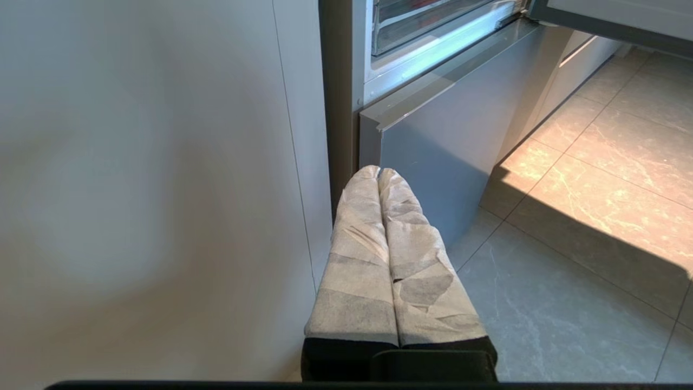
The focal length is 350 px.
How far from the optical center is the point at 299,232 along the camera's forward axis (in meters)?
0.623

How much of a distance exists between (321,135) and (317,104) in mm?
55

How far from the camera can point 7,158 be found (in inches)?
10.39

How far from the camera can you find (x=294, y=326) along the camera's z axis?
81.0 cm

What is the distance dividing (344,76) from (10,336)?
46.5 centimetres

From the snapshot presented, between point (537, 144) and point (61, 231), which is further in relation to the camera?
point (537, 144)

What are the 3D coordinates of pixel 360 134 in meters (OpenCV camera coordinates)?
(0.018, -0.102, 0.551)

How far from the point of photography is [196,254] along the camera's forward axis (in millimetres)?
458

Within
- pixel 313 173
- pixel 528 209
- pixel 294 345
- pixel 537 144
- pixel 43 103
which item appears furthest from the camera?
pixel 537 144

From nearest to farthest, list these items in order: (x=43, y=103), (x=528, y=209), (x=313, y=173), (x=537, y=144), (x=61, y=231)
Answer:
(x=43, y=103) → (x=61, y=231) → (x=313, y=173) → (x=528, y=209) → (x=537, y=144)

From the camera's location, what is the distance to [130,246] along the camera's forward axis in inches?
14.87

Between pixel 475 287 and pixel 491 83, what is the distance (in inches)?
28.51

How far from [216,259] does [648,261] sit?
1.485 metres

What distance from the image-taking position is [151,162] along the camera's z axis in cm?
34.9

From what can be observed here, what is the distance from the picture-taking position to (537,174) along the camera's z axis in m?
1.546

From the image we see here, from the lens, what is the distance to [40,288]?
0.327 meters

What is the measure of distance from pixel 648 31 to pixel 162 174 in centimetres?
86.0

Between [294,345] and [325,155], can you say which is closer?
[325,155]

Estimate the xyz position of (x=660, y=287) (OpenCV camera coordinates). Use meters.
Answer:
(1.061, 0.301, 1.191)

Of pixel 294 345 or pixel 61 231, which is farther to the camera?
pixel 294 345

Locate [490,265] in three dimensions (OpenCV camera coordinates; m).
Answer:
(0.503, 0.237, 1.247)

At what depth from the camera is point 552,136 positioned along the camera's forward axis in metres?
1.722

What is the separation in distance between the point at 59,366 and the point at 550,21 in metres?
1.014
